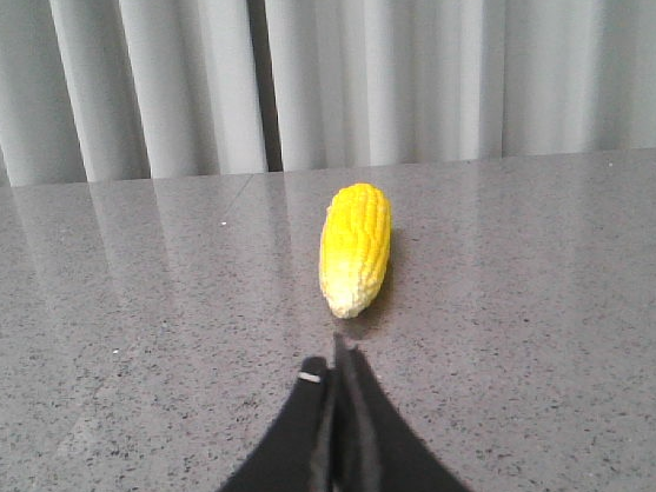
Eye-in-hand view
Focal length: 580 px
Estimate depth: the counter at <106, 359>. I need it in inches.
The camera is 13.4 inches from the counter at <106, 359>.
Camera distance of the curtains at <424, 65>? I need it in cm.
Depth: 69.9 centimeters.
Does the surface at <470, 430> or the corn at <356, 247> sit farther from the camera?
The corn at <356, 247>, it's more distant.
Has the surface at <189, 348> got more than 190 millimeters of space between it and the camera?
yes
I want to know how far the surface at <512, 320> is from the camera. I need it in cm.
I'd estimate 34.6 centimeters.
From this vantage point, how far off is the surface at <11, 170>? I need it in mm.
The depth is 761 millimeters.
